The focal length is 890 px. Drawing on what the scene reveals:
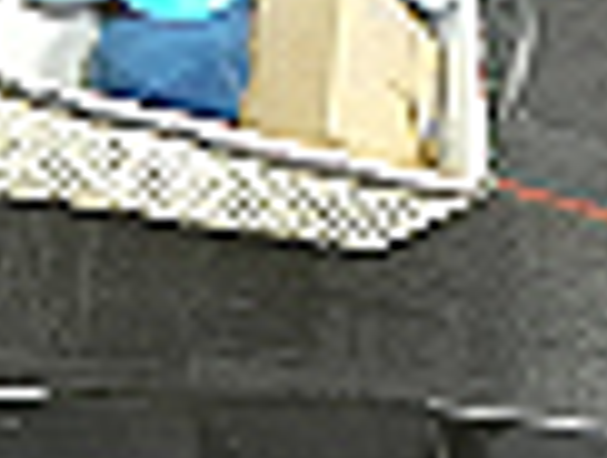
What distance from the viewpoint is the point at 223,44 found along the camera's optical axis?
0.68 metres

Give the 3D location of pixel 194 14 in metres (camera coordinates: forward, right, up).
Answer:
(0.683, -0.077, 0.155)

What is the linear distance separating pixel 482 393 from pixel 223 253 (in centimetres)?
29.7

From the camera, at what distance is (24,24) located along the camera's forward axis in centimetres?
74.8

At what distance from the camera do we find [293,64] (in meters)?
0.67

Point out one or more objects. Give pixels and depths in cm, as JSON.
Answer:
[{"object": "basket", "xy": [203, 54], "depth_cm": 67.6}, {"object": "tan cardboard box", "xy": [343, 54], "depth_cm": 65.4}]

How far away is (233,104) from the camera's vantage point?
683mm

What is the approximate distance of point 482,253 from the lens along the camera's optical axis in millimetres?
927

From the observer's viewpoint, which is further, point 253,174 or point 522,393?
point 522,393

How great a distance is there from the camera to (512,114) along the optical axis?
3.271 ft

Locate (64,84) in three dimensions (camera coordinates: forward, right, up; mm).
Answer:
(763, -188, 114)

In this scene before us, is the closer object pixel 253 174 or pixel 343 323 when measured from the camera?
pixel 253 174

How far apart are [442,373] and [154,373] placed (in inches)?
11.25

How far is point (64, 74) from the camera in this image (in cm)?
76.5

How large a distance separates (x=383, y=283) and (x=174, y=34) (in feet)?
1.04

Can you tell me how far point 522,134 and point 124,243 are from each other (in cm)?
46.8

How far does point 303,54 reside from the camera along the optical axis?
67.0 cm
